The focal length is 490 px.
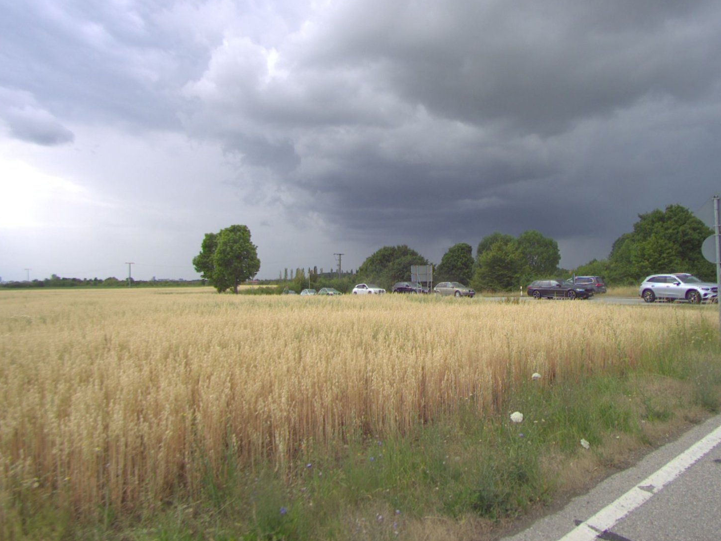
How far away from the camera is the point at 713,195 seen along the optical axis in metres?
9.85

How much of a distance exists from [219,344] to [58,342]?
148 cm

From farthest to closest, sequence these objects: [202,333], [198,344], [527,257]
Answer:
1. [527,257]
2. [202,333]
3. [198,344]

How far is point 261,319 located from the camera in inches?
291

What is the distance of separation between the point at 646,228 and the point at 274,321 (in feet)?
207

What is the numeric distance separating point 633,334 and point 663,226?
5548cm

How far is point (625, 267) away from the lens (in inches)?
2137

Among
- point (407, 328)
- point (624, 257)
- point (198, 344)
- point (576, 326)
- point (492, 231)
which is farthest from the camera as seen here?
point (492, 231)

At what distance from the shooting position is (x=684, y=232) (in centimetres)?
5360

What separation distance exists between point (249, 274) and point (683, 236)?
4890 centimetres

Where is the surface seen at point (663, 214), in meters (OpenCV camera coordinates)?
(36.14, -6.38, 57.42)

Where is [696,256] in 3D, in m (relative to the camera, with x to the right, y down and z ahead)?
(37.41, -1.54, 53.67)

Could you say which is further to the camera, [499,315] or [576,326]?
[499,315]

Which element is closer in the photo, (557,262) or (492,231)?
(557,262)

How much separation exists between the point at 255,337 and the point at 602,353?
5.37 m

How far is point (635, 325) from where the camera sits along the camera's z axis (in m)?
9.36

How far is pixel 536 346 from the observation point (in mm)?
6516

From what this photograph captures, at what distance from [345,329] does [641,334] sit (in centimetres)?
559

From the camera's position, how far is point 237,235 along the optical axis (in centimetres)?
5459

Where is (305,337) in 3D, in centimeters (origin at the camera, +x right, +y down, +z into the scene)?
(-66, 78, 595)

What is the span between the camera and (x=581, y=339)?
7690 millimetres

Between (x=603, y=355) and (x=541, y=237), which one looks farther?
(x=541, y=237)

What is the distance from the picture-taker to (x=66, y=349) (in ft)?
14.6
